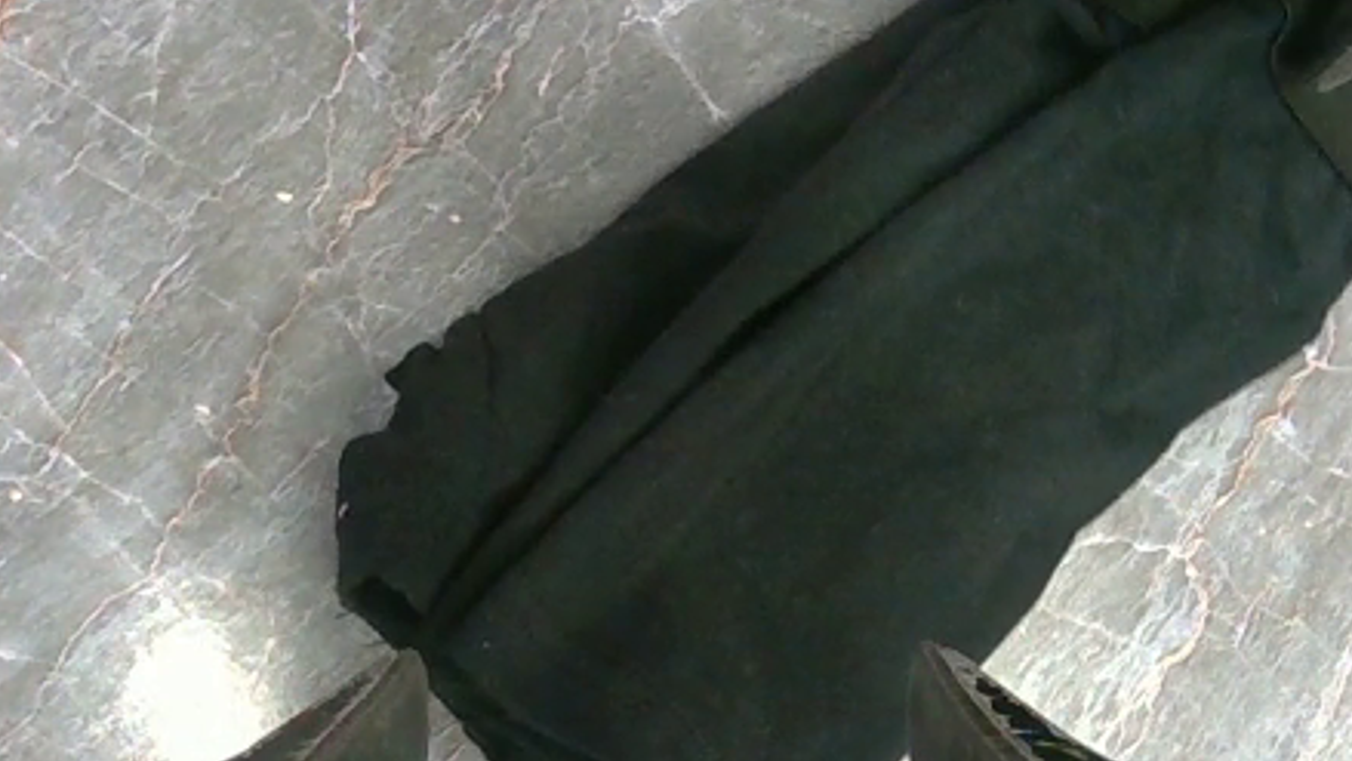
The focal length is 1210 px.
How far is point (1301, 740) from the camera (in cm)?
25.7
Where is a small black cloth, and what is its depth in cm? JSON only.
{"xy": [802, 426], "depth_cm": 21.4}
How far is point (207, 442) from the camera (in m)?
0.206
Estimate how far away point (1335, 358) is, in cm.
25.6
